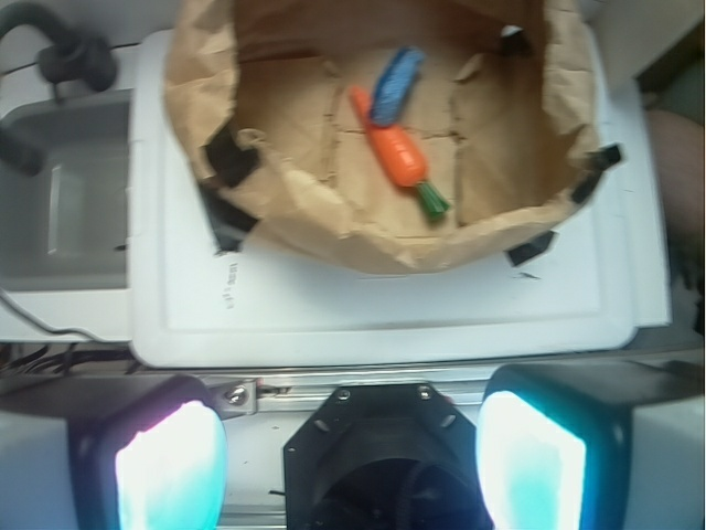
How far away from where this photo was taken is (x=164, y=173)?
0.985 feet

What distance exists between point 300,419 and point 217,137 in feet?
0.699

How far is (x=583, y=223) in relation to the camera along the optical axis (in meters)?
0.294

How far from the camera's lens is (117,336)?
0.958 feet

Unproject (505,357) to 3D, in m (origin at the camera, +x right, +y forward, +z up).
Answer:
(0.135, 0.284, -0.069)

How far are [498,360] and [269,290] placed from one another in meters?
0.189

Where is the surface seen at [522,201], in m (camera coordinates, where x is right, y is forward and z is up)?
(0.151, 0.289, 0.056)

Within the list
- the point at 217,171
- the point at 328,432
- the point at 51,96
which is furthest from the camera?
the point at 51,96

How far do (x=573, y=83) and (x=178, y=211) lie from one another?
289 millimetres

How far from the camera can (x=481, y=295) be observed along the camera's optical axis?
0.948 ft

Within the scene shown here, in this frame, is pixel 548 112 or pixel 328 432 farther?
pixel 328 432

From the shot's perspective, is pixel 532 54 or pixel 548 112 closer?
pixel 548 112

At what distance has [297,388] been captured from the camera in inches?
11.17

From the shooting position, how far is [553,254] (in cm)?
29.2

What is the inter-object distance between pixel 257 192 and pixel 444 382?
202 millimetres

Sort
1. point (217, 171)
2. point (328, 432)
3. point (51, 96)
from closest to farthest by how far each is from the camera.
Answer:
1. point (217, 171)
2. point (328, 432)
3. point (51, 96)

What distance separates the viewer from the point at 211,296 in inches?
11.46

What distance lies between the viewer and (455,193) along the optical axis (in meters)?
0.295

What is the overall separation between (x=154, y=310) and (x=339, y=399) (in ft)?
0.535

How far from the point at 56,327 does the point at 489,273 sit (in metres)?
0.363

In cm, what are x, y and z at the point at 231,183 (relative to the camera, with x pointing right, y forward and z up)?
(-5.3, 18.4, 4.4)

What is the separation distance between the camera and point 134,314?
29.1 cm

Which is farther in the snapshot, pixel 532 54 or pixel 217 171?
pixel 532 54
